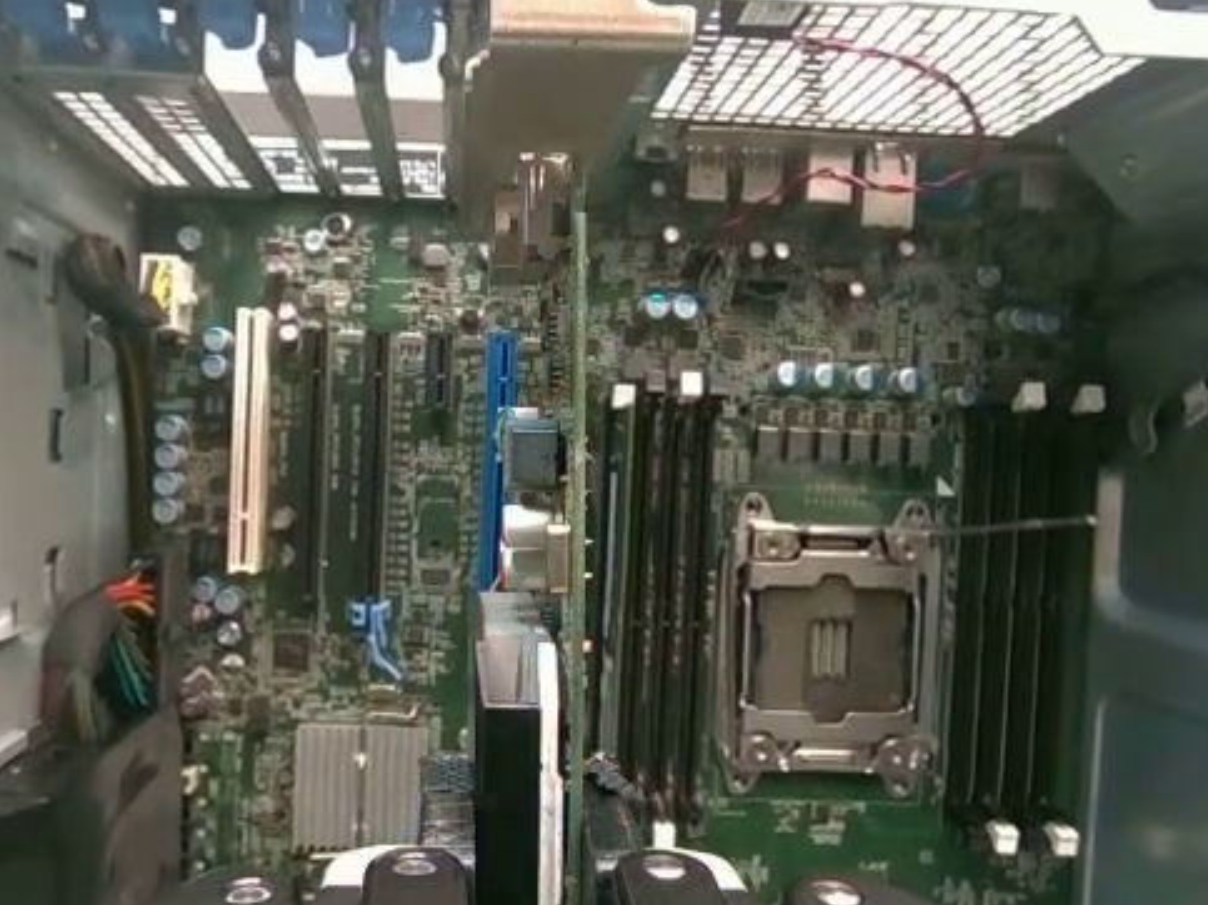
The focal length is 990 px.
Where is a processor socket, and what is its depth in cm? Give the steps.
Location: (831, 608)
Opposite edges: (823, 771), (831, 526)
Apparent size = sqrt((831 - 823)**2 + (771 - 526)**2) = 245 px
Real size ~ 8.3 cm
Distance = focal length * real size / apparent size = 990 * 8.3 / 245 = 33.5 cm
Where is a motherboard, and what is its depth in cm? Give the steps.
Location: (841, 411)
Opposite edges: (184, 537), (1084, 562)
Apparent size = sqrt((1084 - 184)**2 + (562 - 537)**2) = 900 px
Real size ~ 30.6 cm
Distance = focal length * real size / apparent size = 990 * 30.6 / 900 = 33.7 cm
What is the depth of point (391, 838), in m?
0.33
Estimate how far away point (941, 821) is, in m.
0.34
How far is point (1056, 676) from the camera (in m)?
0.34
